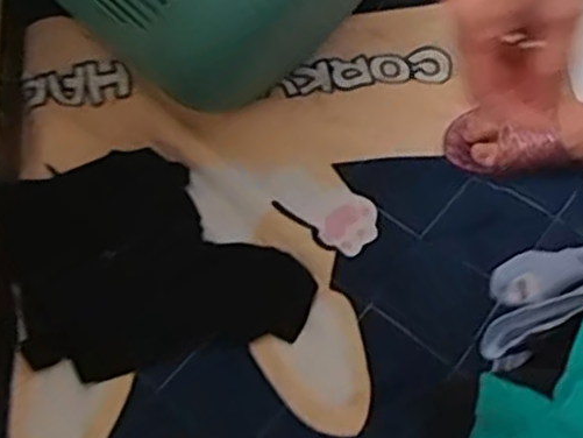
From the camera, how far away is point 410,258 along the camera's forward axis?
0.744m

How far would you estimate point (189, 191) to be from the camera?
0.773m

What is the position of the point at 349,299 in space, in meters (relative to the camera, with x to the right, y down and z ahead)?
(0.053, 0.074, 0.723)

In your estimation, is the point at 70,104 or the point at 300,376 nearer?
the point at 300,376

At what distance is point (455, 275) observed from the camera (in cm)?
73.1

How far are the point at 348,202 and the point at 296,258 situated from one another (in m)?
0.081

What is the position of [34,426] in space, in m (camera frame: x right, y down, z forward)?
(-0.217, 0.176, 0.659)

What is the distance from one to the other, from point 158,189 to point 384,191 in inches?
8.77

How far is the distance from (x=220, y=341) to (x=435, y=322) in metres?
0.194

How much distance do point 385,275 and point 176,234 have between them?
0.665ft

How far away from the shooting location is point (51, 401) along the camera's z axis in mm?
671

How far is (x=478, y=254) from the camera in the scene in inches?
29.21

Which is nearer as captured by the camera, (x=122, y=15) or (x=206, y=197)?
(x=122, y=15)

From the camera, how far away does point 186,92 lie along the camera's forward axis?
28.85 inches

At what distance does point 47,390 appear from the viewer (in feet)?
2.213

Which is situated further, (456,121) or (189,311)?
(456,121)

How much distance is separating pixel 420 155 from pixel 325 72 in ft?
0.448

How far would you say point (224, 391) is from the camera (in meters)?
0.686

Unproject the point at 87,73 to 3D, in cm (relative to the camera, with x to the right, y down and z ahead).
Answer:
(-21.2, -15.1, 81.3)

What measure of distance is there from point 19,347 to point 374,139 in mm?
396

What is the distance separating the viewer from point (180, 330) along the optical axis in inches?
27.99
